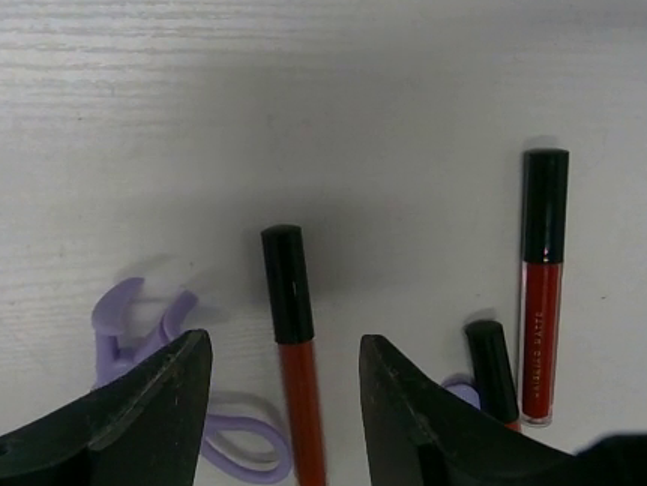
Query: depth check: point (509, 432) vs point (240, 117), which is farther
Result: Point (240, 117) is more distant.
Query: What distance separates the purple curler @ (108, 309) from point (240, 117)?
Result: The distance is about 2.9 inches.
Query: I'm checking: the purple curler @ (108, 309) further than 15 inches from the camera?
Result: no
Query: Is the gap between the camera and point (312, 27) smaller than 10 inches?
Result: yes
